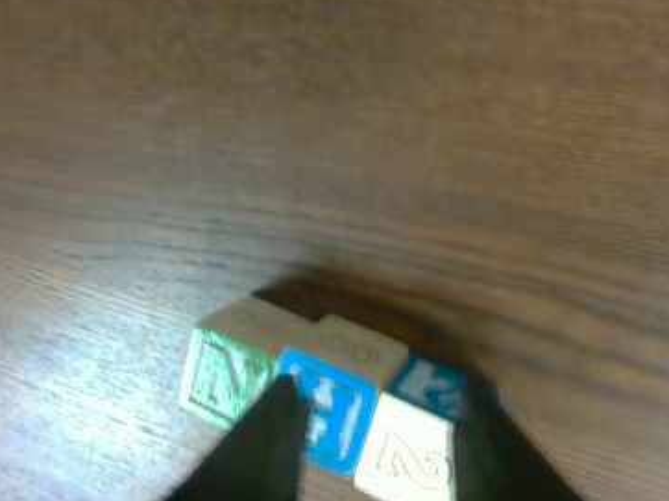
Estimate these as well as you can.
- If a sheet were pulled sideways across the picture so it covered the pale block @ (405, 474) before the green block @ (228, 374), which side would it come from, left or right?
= right
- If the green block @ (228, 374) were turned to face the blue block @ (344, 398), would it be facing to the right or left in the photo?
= right
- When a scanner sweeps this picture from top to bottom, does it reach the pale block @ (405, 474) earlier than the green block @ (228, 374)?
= no
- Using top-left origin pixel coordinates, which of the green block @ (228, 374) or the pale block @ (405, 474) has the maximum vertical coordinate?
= the pale block
